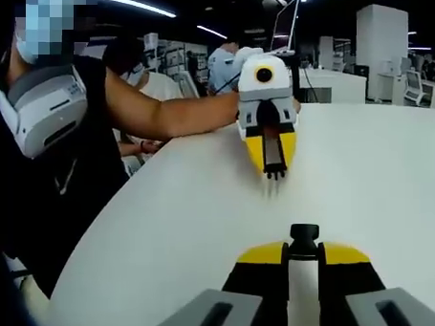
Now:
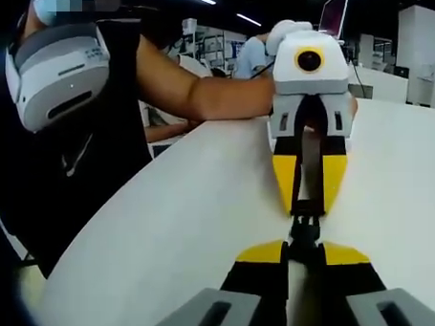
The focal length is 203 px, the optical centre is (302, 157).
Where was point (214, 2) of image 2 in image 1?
[174, 15]
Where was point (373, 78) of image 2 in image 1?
[331, 80]
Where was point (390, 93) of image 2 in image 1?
[349, 92]
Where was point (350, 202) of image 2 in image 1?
[288, 190]
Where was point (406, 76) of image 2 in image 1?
[366, 74]
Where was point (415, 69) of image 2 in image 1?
[374, 66]
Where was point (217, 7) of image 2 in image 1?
[177, 19]
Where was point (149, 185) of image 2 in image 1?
[135, 196]
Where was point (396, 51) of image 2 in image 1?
[355, 50]
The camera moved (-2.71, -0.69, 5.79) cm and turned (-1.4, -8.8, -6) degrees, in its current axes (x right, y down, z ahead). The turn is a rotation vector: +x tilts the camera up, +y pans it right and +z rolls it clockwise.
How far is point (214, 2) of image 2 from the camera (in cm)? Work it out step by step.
In image 1: (174, 15)
Lens distortion: too large to triangulate
Depth by eye: about 359.4 cm
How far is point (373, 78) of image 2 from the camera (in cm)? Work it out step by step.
In image 1: (331, 80)
Lens distortion: too large to triangulate
Depth by eye: about 187.1 cm
